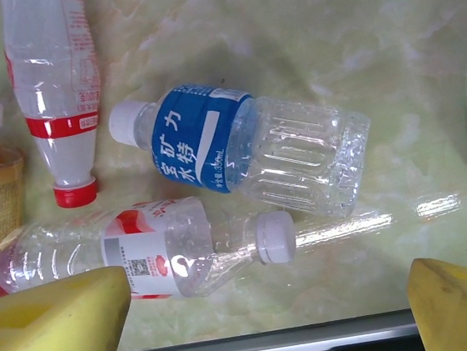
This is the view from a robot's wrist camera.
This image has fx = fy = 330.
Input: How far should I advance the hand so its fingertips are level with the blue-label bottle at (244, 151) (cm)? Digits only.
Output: 9.5
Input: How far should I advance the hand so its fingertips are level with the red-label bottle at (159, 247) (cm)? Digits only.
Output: 8.7
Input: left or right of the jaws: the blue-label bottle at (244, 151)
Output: left
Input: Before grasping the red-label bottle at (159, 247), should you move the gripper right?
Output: no
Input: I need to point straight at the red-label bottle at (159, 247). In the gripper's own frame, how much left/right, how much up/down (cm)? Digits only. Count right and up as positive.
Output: (-6.5, -6.5)
